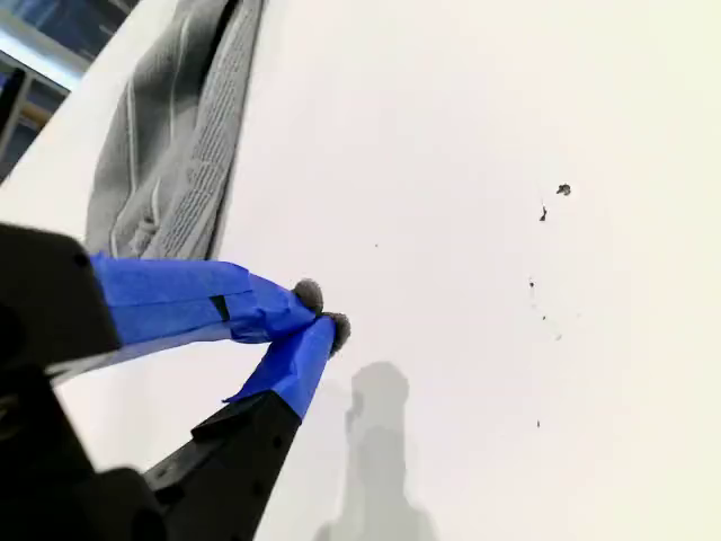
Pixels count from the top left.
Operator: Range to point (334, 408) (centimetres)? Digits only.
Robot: 17.2
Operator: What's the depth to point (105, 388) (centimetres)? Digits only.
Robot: 27.2
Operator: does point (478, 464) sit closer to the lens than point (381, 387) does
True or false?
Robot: True
